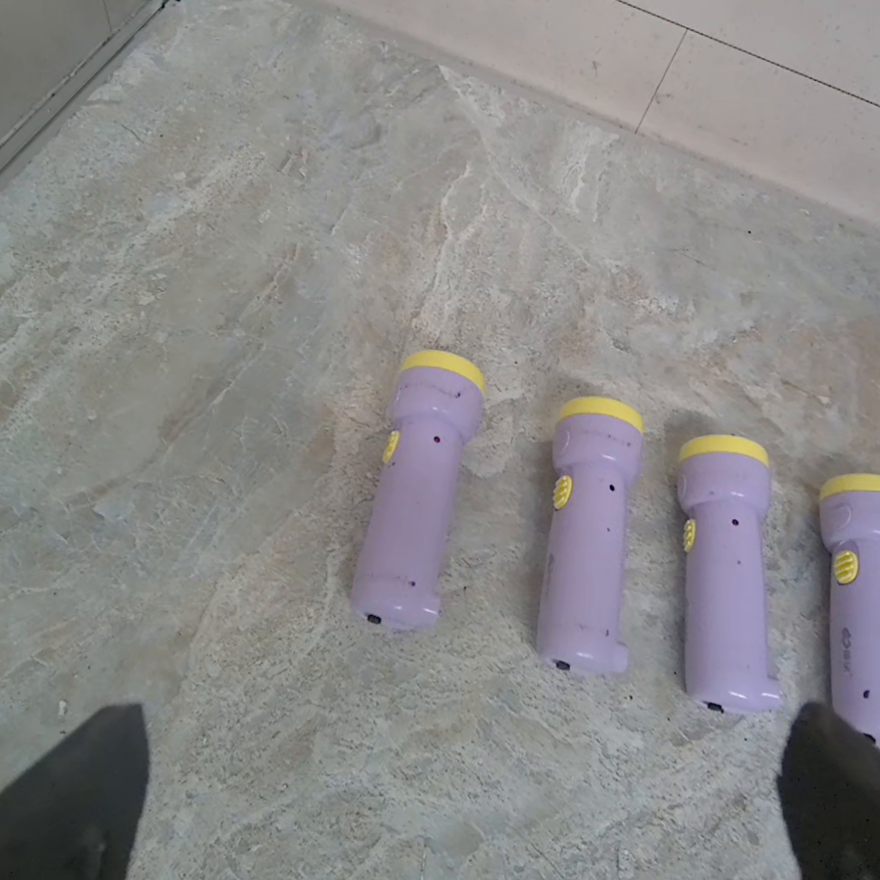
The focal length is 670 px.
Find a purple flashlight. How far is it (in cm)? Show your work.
Position in the image: (440, 383)
Opposite edges: (380, 482), (454, 498)
Apparent size = sqrt((454 - 380)**2 + (498 - 482)**2) = 76 px
Real size ~ 3.4 cm
Distance = focal length * real size / apparent size = 670 * 3.4 / 76 = 30.0 cm
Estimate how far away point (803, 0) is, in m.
0.457
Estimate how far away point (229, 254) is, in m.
0.383
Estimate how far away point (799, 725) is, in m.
0.089
